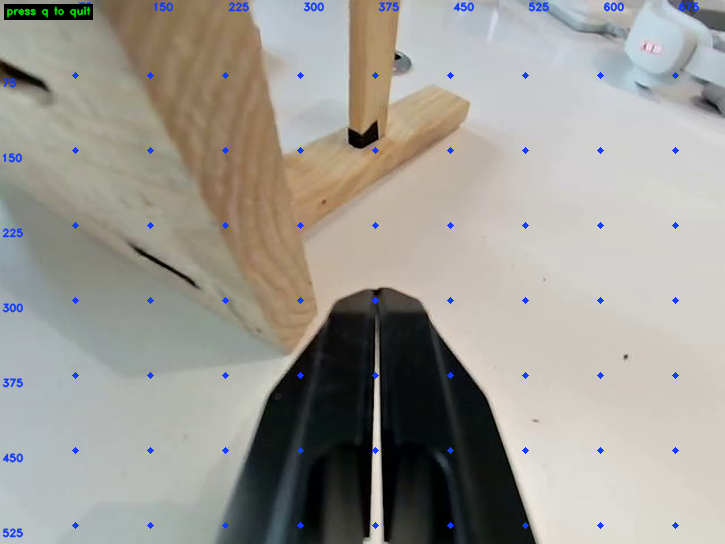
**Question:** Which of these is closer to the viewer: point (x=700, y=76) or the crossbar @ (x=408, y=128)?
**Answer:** The crossbar @ (x=408, y=128)

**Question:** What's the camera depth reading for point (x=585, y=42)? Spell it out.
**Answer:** Forty-four centimetres

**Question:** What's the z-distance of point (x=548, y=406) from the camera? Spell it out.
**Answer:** Fourteen centimetres

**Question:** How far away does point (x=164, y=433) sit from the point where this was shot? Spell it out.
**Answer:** Thirteen centimetres

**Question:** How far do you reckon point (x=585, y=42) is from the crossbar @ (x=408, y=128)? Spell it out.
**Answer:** Thirty-nine centimetres

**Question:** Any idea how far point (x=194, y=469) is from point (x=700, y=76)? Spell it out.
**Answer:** Fifty centimetres

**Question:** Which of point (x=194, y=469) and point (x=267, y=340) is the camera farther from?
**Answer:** Point (x=267, y=340)

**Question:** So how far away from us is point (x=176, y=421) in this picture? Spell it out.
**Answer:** Thirteen centimetres

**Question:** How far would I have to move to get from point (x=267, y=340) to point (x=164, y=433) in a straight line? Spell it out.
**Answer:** Five centimetres

